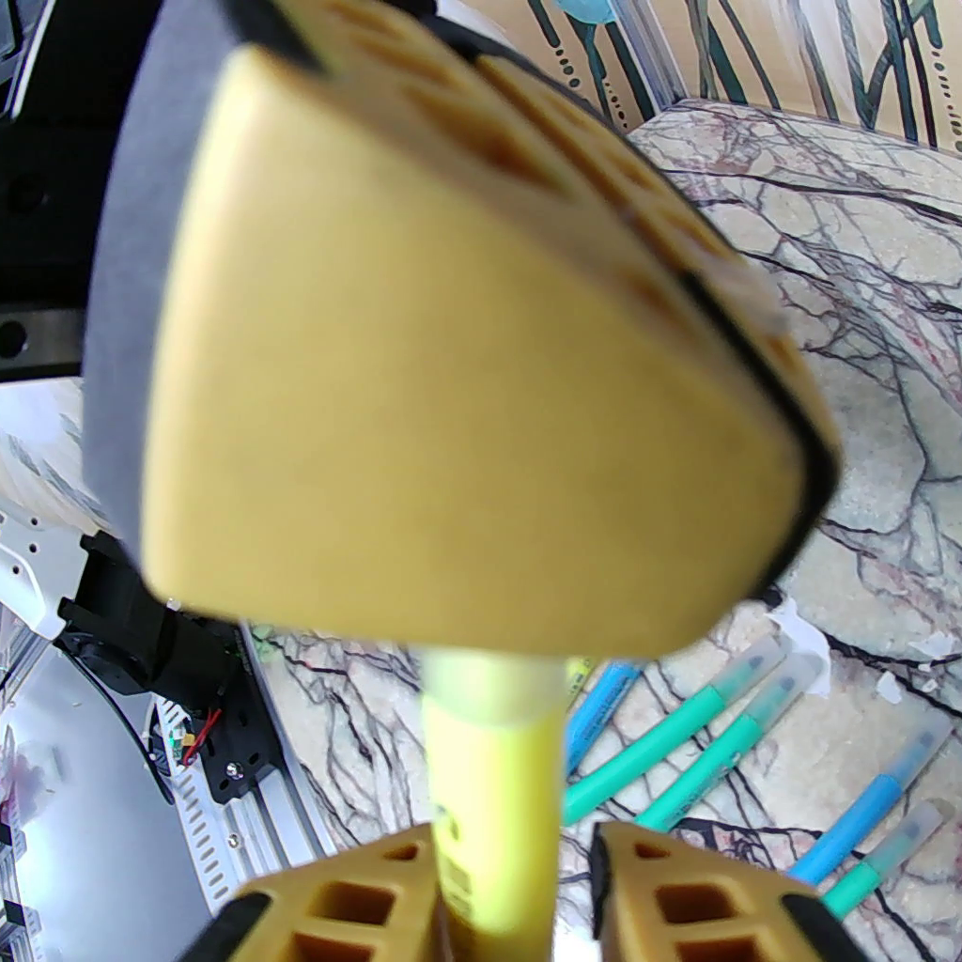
You point straight at the blue pen near (x=854, y=827) after moving 0.129 metres to the right and 0.128 metres down.
The bright green marker pen near (x=921, y=823) sits 0.201 metres from the gripper's fingertips.
The axial distance from the jaws to the blue pen near (x=854, y=827) is 0.056 metres.
